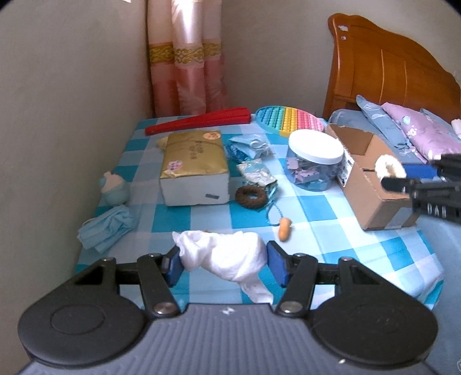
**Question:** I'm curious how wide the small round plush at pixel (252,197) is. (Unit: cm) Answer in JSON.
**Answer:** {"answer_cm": 4.8}

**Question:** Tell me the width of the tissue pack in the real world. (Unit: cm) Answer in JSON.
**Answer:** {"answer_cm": 9.1}

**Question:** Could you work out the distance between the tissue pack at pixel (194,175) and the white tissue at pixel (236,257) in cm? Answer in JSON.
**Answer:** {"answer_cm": 17.0}

